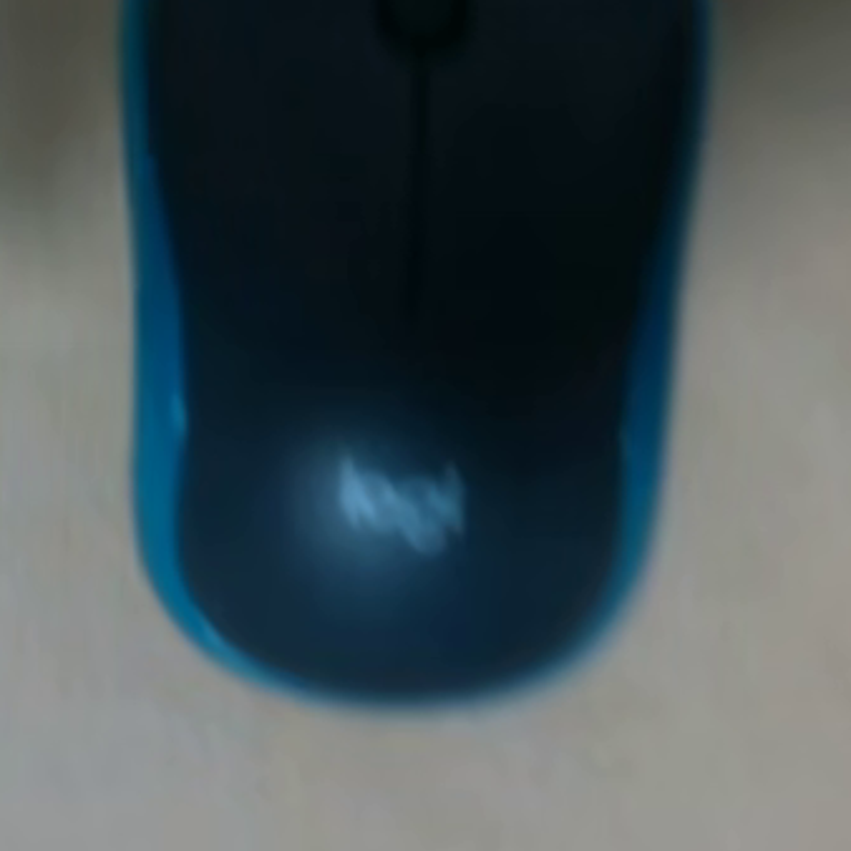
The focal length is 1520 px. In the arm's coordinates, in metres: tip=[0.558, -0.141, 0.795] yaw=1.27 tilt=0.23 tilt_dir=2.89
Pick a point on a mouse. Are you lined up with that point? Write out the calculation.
Mouse: pixel (414, 23)
Going straight down, the gripper lands at: (347, 566)
Error right in the picture ≈ 0.006 m
Error up in the picture ≈ 0.048 m
Picture right, in the arm's axes = (cos(yaw), sin(yaw)) = (cos(1.27), sin(1.27)) = (0.296, 0.955)
Picture up, in the arm's axes = (-sin(yaw), cos(yaw)) = (-0.955, 0.296)
Move = error right * picture right + error up * picture up = 0.006 * (0.296, 0.955) + 0.048 * (-0.955, 0.296) = (-0.044, 0.020) m
Goal = tip + move = (0.558, -0.141) + (-0.044, 0.020) = (0.514, -0.121) m
Length of the move = sqrt((-0.044)^2 + 0.020^2) = 0.048 m
Lined up (within 0.02 m)? 0.048 >= 0.02, so no
